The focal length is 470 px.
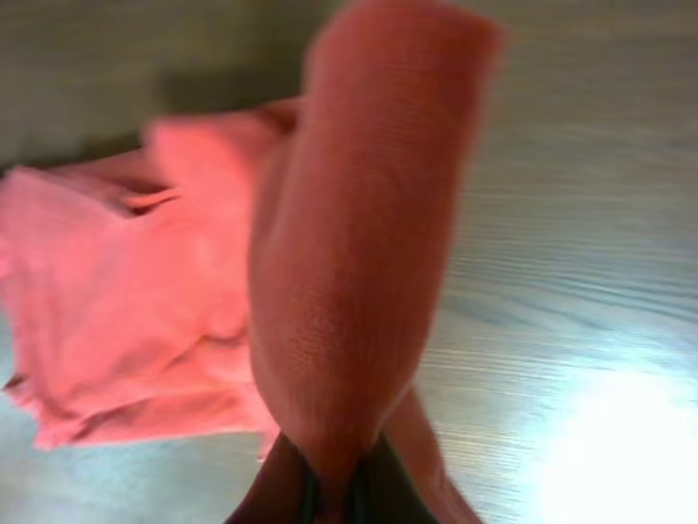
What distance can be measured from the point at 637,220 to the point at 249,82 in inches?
8.04

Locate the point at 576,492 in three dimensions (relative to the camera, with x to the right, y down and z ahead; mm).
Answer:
(128, 130, 269)

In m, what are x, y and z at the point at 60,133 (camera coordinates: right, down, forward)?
(-0.180, -0.080, 0.284)

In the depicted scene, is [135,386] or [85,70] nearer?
[85,70]

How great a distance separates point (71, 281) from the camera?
29.8 centimetres

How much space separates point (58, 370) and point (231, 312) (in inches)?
5.81

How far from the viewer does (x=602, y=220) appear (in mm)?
228

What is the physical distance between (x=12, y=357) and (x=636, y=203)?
0.42m

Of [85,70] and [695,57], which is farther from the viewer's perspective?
[85,70]

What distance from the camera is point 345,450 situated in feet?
0.25

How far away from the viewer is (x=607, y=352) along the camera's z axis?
0.801ft

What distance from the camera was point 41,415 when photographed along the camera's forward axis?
0.33 m

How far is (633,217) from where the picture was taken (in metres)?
0.23

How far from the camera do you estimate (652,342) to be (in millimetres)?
238

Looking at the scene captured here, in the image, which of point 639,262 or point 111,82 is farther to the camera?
point 111,82

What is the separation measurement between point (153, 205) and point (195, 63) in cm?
8.3

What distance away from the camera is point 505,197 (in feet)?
0.77
